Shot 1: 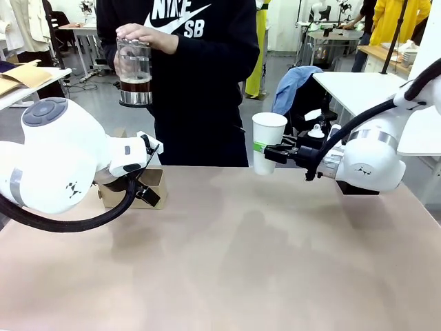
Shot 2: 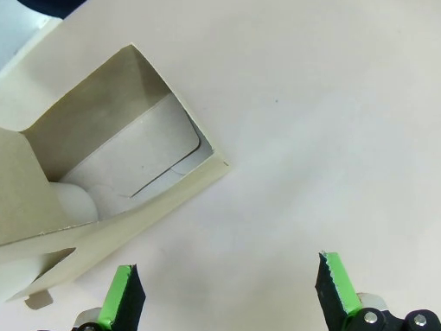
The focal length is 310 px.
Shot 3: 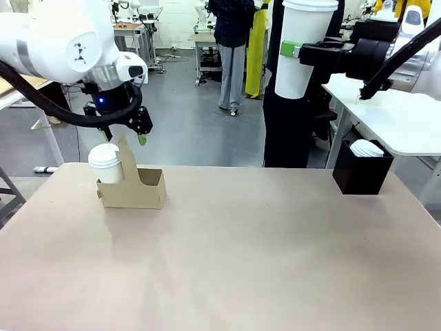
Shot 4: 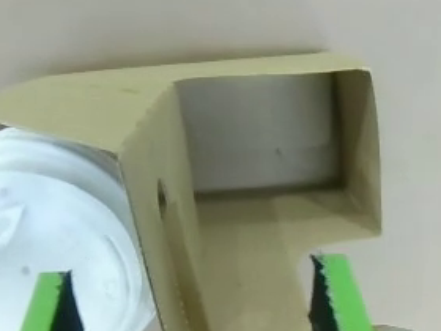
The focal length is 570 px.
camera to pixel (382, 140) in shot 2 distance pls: 22.7 centimeters
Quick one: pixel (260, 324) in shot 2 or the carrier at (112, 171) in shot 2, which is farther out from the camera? the carrier at (112, 171) in shot 2
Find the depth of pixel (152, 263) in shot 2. 24.5 centimeters
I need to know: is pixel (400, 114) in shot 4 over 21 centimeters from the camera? yep
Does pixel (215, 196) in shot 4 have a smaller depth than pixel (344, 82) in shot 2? nope
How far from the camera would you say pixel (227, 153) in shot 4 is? 34.9 centimeters
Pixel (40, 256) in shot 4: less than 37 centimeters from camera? yep
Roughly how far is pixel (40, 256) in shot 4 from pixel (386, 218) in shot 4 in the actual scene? 24.8 centimeters
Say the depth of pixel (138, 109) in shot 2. 25.3 centimeters
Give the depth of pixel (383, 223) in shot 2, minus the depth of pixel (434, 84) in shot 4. -12.4 centimeters
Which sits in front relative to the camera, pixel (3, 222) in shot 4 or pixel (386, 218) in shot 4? pixel (3, 222) in shot 4
